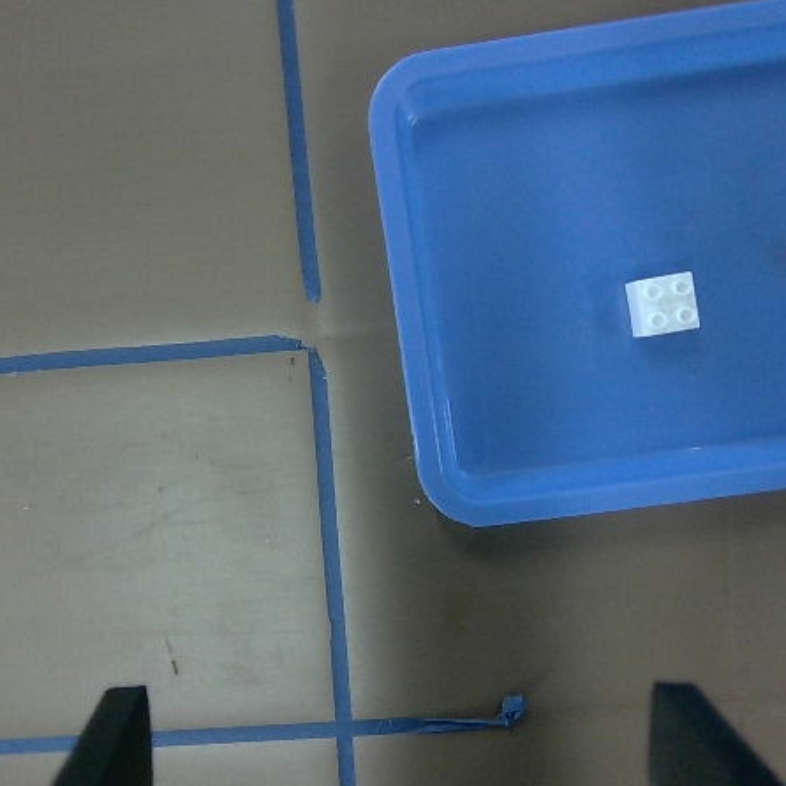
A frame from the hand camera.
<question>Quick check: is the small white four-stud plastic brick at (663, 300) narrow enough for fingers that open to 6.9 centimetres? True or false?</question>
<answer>true</answer>
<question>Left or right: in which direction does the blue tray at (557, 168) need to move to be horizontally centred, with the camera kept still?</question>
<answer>left</answer>
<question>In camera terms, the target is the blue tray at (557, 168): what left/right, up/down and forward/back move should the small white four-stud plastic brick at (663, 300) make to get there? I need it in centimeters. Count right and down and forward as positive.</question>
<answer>-5.5, -8.0, 1.7</answer>
